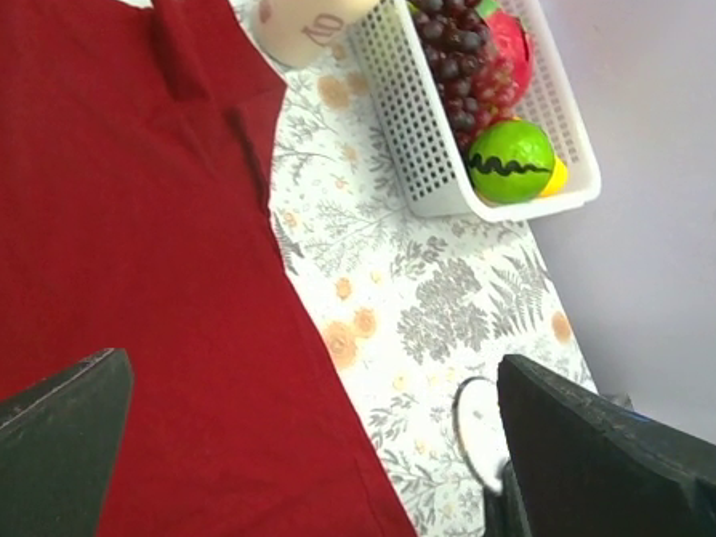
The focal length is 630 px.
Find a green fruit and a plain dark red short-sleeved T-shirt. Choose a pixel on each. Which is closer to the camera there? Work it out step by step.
Green fruit: pixel (510, 162), depth ≈ 59.3 cm
Plain dark red short-sleeved T-shirt: pixel (44, 148), depth ≈ 44.5 cm
Compare the depths: 44.5 < 59.3
Answer: plain dark red short-sleeved T-shirt
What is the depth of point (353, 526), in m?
0.525
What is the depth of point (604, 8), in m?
0.710
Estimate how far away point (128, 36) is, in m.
0.510
